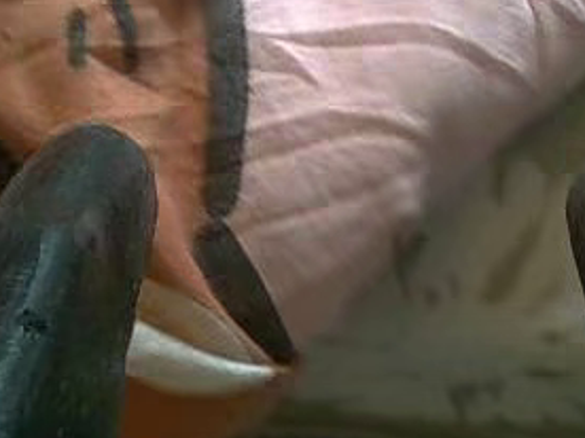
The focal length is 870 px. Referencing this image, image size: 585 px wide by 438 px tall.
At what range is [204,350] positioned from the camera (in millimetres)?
170

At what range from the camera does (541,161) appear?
0.211 meters

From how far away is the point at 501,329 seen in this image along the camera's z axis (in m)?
0.219

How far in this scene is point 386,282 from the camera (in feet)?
0.718

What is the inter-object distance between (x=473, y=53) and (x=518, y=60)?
0.035 feet

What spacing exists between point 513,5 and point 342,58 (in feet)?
0.135

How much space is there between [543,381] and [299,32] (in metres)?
0.117

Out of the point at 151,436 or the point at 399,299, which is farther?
the point at 399,299

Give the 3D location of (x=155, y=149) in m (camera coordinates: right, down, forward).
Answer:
(-0.027, -0.014, 0.169)

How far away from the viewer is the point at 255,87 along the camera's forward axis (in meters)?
0.174

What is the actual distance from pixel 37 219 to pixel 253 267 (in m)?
0.096

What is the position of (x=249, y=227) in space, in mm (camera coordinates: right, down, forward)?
(-9, 1, 170)

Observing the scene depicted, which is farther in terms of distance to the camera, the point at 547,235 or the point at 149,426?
the point at 547,235

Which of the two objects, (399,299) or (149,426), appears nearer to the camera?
(149,426)

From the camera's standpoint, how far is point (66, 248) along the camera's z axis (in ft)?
0.238

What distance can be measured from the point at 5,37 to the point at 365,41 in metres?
0.074

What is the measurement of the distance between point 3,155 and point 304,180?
2.35 inches

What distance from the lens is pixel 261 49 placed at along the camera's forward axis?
176mm

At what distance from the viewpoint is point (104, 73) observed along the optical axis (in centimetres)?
16.9

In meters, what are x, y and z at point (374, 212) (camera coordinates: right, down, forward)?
(0.016, -0.001, 0.174)

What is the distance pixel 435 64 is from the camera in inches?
7.00
